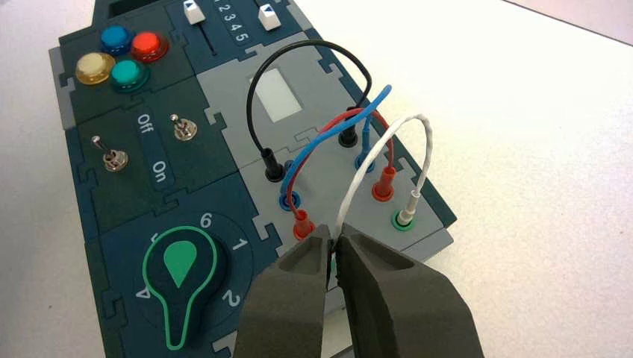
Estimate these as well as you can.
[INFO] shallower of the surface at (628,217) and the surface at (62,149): The surface at (628,217)
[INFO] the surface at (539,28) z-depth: 14.7 inches
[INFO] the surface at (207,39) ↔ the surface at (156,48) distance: 1.7 inches
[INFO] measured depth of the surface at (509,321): 9.8 inches
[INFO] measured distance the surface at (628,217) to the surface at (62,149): 21.9 inches
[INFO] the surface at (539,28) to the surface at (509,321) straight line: 13.3 inches
